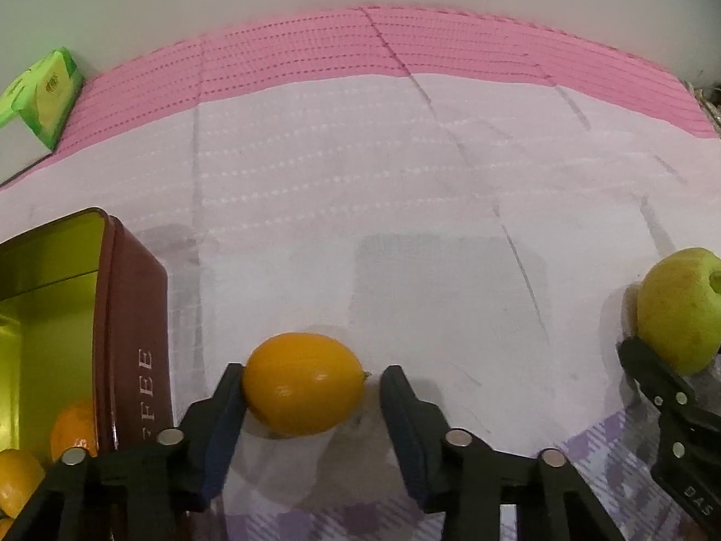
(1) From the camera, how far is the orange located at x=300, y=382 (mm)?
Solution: The depth is 98 millimetres.
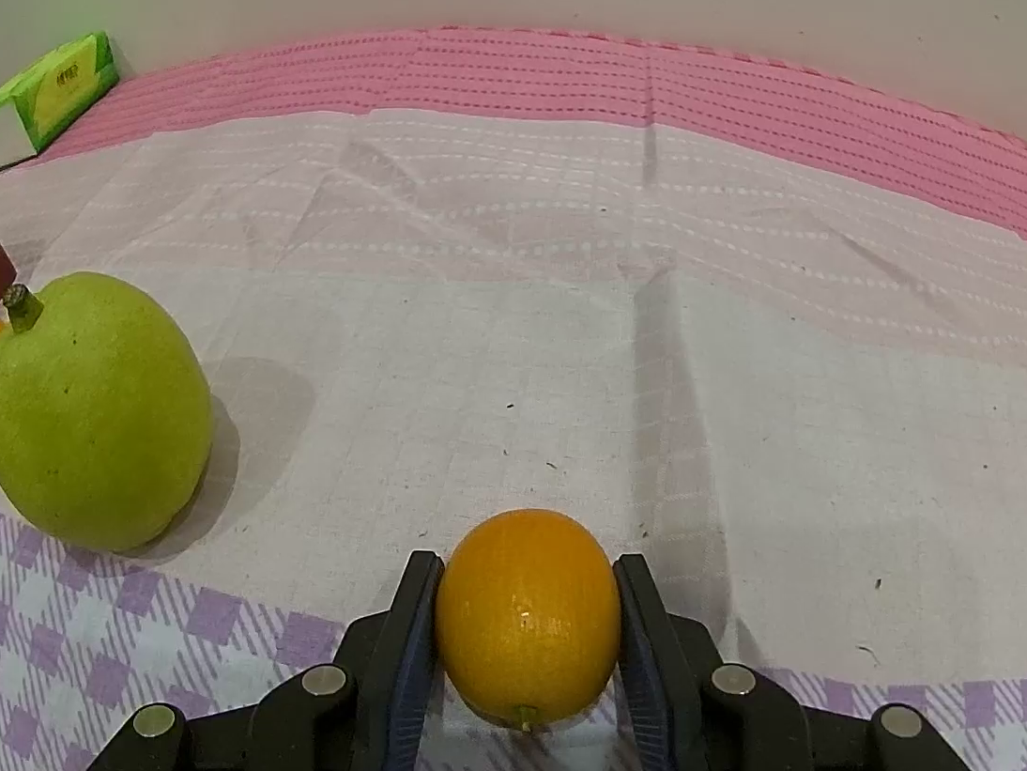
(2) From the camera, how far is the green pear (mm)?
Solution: The depth is 95 millimetres.
